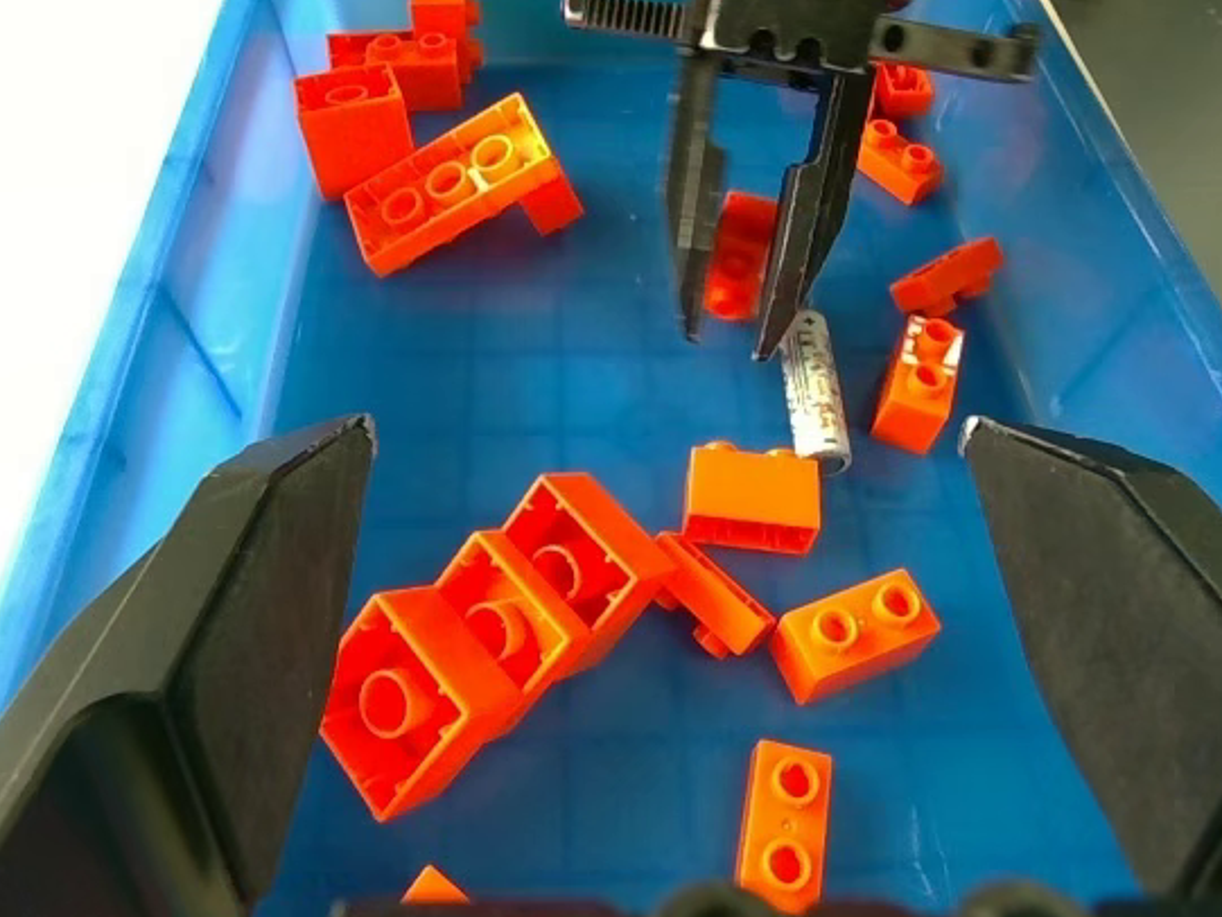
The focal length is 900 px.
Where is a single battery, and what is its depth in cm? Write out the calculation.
Location: (814, 385)
Edge pixels: (784, 396), (840, 387)
Size in pixels = sqrt((840 - 784)**2 + (396 - 387)**2) = 57 px
Physical size ~ 1.4 cm
Distance = focal length * physical size / size in pixels = 900 * 1.4 / 57 = 22.1 cm
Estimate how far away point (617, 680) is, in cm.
19.1
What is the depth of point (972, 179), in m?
0.27
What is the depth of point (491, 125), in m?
0.26
